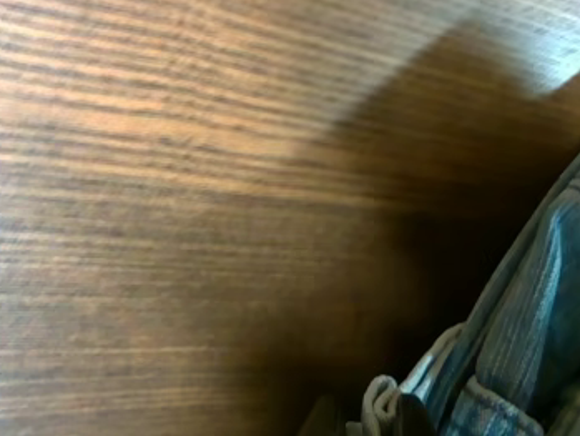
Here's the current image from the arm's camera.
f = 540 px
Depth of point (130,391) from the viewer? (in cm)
15.2
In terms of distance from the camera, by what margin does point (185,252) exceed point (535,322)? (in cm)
2.1
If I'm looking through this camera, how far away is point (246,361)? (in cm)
15.8
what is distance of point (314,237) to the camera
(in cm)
15.0
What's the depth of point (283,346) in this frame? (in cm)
16.0
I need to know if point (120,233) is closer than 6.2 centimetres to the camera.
nope
